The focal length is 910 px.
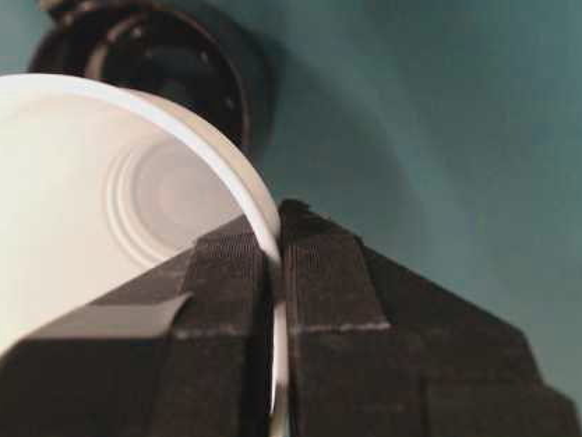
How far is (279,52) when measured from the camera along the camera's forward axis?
0.327 m

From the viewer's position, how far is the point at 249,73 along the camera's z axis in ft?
0.975

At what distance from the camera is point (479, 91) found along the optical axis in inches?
12.62

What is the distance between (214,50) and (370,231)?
0.286ft

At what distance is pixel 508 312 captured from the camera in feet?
1.108

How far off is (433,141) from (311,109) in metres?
0.046

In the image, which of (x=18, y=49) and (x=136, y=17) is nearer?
(x=136, y=17)

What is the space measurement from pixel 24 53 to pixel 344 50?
0.396 ft

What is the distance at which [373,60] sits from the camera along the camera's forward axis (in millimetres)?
323

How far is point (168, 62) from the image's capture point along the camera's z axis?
0.329 metres

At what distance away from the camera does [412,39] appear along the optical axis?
320 millimetres

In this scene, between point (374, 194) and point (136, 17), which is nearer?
point (136, 17)

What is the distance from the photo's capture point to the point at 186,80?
0.329 metres

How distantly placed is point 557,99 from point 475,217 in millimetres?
51

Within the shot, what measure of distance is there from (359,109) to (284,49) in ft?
0.114

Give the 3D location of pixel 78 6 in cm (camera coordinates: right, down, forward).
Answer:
(-6.6, -6.6, 28.0)

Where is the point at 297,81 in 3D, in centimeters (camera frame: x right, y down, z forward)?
(0.3, -5.0, 32.9)

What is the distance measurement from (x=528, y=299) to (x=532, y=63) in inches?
3.41

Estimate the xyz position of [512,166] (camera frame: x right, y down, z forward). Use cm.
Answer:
(8.0, -1.9, 32.5)

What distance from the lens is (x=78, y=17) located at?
28.2 cm
